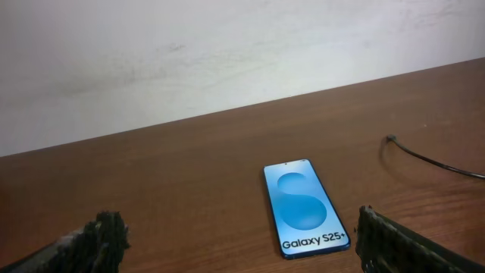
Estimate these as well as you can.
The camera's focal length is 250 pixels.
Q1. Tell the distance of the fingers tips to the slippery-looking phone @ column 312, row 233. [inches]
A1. Roughly 8.3 inches.

